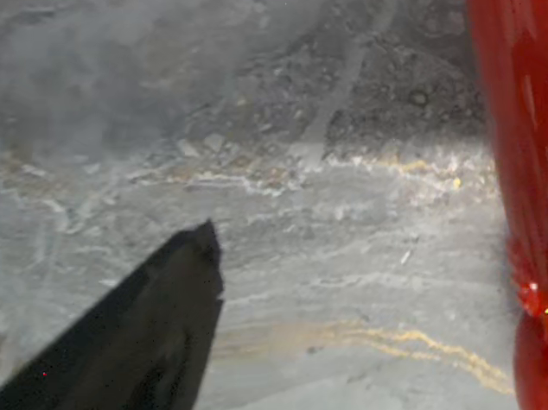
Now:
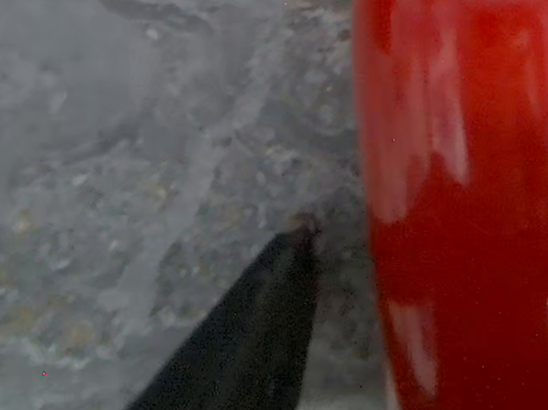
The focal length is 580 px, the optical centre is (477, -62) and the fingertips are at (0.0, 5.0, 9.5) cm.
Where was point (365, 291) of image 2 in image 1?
[459, 139]
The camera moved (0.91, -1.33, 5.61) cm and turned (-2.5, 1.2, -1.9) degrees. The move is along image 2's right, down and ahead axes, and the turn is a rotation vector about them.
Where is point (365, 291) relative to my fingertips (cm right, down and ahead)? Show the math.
Same point in image 1: (459, 139)
Lens distortion: small
Corrected for the turn = (459, 139) rotated by (2.5, -1.2, 1.9) degrees = (441, 110)
Shift in y = 110 - 291 = -181 px
Pixels from centre = 110 - (-62) = 172 px
Depth = (focal length * move down - pixels from centre * move ahead) / shift = (580 * (-1.33) - 172 * 5.61) / (-181) = (-771.4 - 964.92) / (-181) = -1736.32 / (-181) = 9.6 cm
Right of the camera: about -1.9 cm
Down from the camera: about 5.5 cm
From the fingertips = (right, down, depth) - fingertips = (-1.9, 5.5, 9.6) - (0.0, 5.0, 9.5) = (-1.9, 0.5, 0.1) cm
Between the fingers? yes
